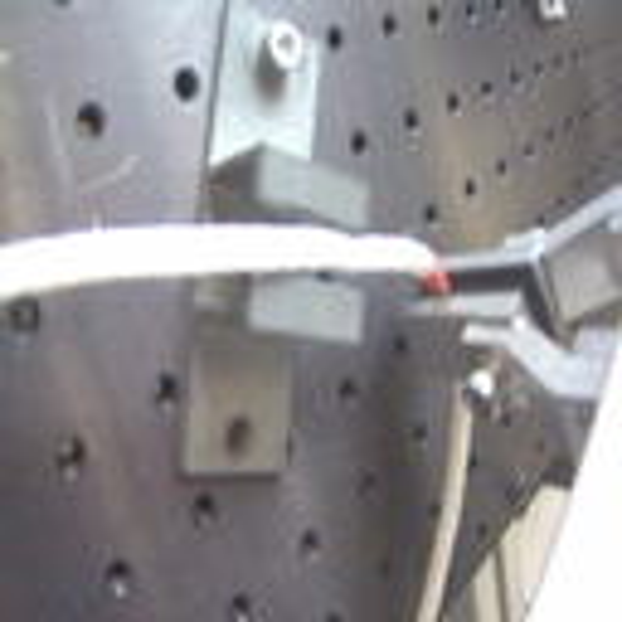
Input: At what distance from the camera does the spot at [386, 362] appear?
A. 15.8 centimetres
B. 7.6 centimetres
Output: A.
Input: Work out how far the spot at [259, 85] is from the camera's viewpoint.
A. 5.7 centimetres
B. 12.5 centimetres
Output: B.
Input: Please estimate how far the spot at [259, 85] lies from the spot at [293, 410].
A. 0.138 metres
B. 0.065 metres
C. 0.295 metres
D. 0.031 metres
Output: B.
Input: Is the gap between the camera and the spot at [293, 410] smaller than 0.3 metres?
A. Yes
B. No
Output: A.
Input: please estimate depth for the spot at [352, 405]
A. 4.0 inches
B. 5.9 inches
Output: B.
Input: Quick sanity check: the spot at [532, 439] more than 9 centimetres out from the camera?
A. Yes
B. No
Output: A.
